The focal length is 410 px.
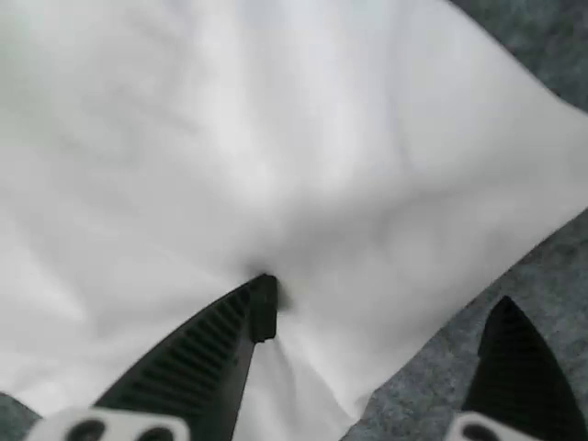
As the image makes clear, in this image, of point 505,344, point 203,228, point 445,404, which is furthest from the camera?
point 445,404

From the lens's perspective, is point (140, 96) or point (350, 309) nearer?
point (140, 96)

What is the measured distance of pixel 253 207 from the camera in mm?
113

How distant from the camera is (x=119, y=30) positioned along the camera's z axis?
0.092 metres

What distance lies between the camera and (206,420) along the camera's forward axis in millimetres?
81

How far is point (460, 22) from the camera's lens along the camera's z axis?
0.089 metres

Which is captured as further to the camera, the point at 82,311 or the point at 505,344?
the point at 82,311

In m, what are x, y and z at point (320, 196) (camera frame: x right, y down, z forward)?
(0.005, -0.007, 0.110)

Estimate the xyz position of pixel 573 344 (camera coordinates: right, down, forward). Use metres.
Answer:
(0.086, 0.039, 0.132)

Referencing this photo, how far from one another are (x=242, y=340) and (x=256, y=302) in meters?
0.012

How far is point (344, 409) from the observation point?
0.149 metres

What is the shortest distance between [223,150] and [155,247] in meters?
0.037

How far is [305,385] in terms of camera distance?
143 mm

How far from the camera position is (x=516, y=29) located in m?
0.089

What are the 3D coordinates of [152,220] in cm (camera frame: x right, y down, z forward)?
(-4.2, 0.0, 11.6)

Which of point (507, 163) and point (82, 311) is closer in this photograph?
point (507, 163)

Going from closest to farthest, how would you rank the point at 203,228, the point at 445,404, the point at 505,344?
the point at 505,344 → the point at 203,228 → the point at 445,404

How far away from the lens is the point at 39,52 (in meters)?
0.094

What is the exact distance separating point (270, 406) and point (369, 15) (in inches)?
5.06

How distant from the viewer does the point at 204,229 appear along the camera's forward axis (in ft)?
0.384

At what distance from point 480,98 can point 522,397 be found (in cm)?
6.4
